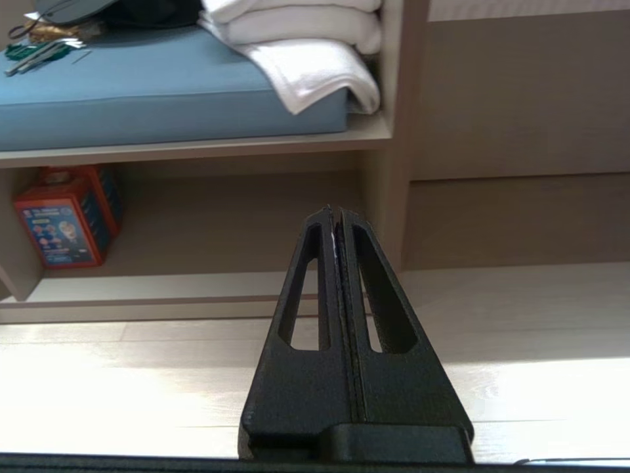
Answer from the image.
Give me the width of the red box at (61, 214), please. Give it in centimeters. ~16.0 cm
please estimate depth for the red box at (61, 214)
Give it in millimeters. ~911 mm
